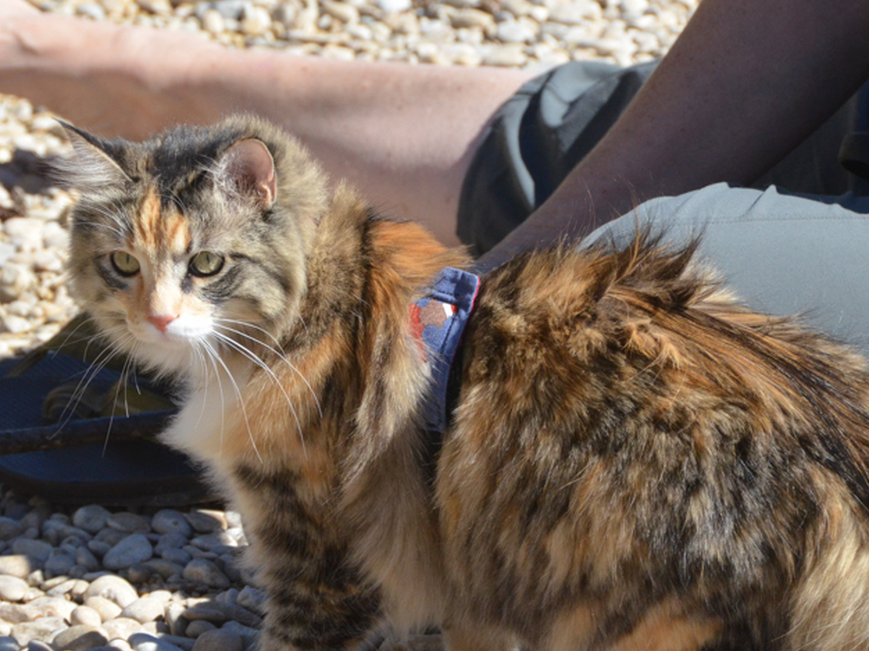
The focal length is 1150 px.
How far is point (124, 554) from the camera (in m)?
2.949
